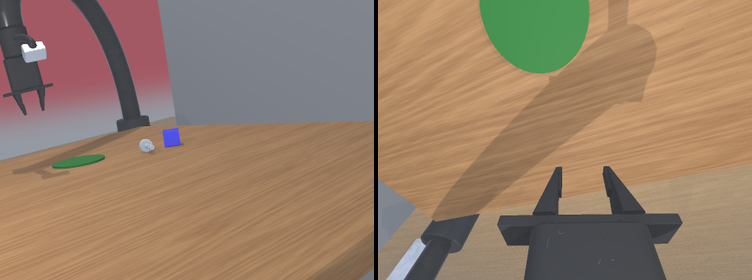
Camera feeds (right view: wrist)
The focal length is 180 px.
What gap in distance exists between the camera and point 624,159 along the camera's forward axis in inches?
9.93

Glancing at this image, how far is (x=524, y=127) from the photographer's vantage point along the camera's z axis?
236mm

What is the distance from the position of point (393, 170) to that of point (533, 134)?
257 millimetres

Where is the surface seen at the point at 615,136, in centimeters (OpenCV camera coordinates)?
(6.5, -0.4, 23.2)

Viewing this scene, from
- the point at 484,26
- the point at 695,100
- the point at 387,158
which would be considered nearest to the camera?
the point at 484,26

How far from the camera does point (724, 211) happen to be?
3.942 feet

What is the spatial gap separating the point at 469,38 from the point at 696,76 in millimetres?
231

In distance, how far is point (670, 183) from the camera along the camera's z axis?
43.11 inches

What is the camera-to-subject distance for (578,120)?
0.224 m

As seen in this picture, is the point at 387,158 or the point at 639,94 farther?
the point at 387,158

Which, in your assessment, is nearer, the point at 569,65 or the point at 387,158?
the point at 569,65

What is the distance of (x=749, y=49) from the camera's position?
16.6 cm

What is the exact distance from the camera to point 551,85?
0.202 meters

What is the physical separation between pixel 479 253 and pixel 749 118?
234.3 cm

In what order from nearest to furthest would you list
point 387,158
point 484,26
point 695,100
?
point 484,26, point 695,100, point 387,158

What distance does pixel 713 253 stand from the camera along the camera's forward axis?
59.93 inches

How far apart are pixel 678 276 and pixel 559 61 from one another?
2.531 metres

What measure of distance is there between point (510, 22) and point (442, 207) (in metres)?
0.361

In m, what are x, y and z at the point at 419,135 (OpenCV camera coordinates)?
(-0.204, -0.005, 0.259)

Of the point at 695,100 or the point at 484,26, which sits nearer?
the point at 484,26

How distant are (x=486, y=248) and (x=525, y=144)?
2.043m

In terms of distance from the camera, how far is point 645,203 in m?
1.221

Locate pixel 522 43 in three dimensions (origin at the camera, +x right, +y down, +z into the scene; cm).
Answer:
(-4.0, -9.3, 17.7)
